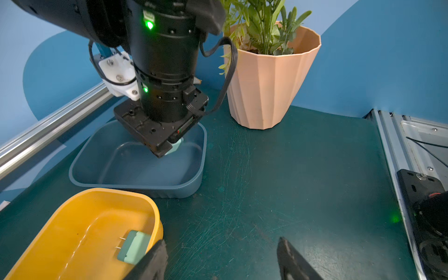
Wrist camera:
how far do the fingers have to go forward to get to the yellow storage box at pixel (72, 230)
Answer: 9.8 centimeters.
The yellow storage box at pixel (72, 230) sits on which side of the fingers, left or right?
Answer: Left.
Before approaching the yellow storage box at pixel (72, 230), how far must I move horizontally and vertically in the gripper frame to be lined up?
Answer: 22.7 centimeters left and 12.4 centimeters down.
